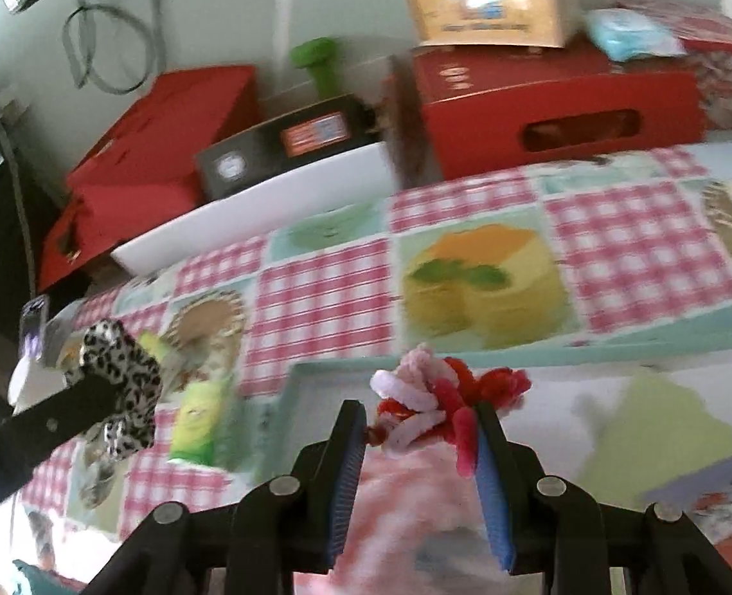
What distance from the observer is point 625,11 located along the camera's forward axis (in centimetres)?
31.9

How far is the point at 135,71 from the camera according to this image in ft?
1.77

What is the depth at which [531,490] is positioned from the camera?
0.07 m

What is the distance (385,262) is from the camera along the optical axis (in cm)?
29.9

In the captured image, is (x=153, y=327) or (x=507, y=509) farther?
(x=153, y=327)

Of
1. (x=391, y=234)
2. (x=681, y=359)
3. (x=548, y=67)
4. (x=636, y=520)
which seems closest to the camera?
(x=636, y=520)

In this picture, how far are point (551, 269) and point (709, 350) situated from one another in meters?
0.12

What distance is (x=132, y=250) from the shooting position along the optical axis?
47.0 cm

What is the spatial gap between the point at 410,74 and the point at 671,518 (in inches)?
25.44

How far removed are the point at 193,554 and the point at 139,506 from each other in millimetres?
265

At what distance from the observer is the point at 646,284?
0.21 meters

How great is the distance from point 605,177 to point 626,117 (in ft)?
0.45

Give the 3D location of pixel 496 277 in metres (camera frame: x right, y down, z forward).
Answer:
(0.087, -0.014, 0.254)

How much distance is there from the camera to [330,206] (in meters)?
0.40

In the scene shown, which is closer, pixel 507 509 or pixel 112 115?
pixel 507 509

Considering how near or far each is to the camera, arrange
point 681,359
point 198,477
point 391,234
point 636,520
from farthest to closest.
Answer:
1. point 391,234
2. point 198,477
3. point 681,359
4. point 636,520

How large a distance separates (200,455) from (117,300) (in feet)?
1.02

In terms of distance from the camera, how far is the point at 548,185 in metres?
0.28

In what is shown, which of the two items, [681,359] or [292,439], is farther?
[292,439]

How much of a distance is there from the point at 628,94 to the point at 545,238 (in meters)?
0.24

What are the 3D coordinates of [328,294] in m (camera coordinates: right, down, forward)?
(-0.029, -0.002, 0.303)

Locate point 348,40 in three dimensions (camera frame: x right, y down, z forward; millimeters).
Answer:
(-39, -405, 531)

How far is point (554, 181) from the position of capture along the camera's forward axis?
11.24 inches
